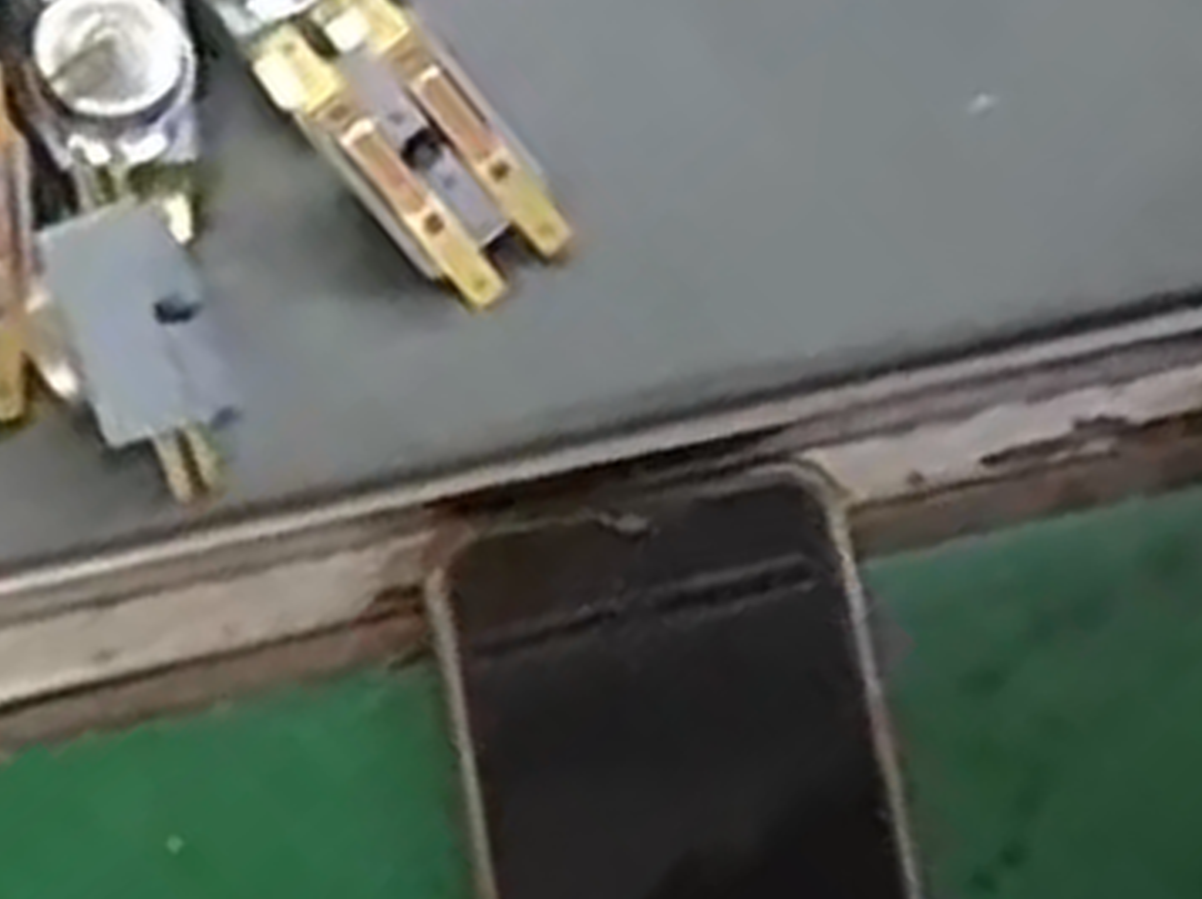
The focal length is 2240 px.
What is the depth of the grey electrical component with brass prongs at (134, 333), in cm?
37.5
